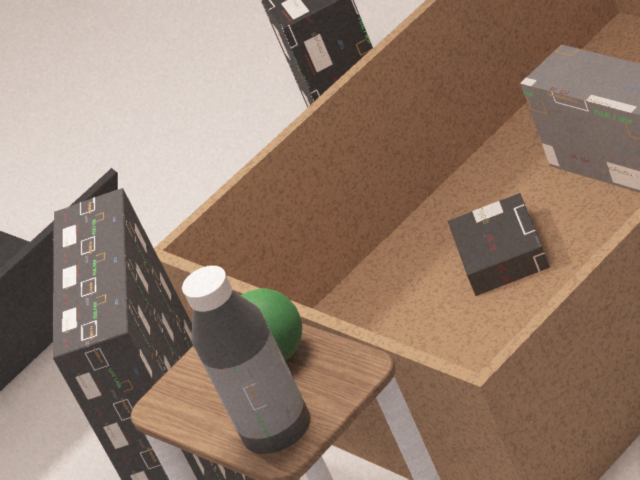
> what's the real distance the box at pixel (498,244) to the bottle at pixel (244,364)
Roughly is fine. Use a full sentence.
The box at pixel (498,244) and the bottle at pixel (244,364) are 0.6 metres apart.
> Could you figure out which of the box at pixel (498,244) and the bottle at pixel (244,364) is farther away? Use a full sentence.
Of the box at pixel (498,244) and the bottle at pixel (244,364), the more distant from the viewpoint is the box.
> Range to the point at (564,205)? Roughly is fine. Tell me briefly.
The point at (564,205) sits 2.2 metres from the camera.
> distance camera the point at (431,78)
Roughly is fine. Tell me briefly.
The depth of the point at (431,78) is 2.2 metres.
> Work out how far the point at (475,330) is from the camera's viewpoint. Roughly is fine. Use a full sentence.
The camera sees the point at (475,330) at a depth of 2.1 metres.
